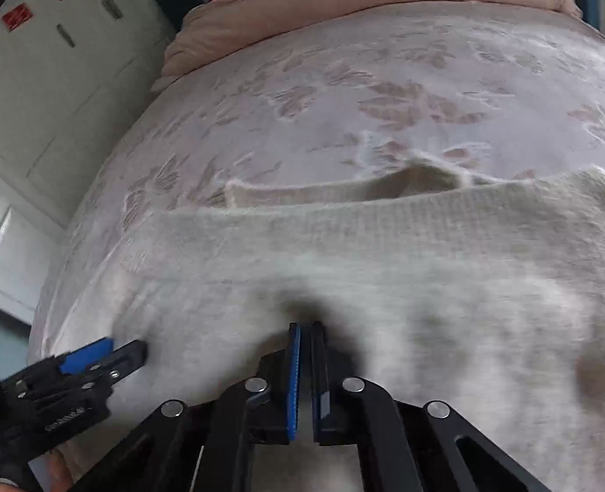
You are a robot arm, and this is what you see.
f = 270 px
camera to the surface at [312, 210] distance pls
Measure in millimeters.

The surface at [312, 210] sits about 165 millimeters away.

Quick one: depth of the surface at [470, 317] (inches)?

Maybe 3.8 inches.

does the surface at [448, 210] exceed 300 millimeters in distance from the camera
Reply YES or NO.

NO

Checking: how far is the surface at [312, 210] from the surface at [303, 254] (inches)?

Roughly 1.3 inches in a straight line.

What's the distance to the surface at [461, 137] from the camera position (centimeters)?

About 17.6 centimeters.

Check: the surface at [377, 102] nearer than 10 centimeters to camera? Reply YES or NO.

NO

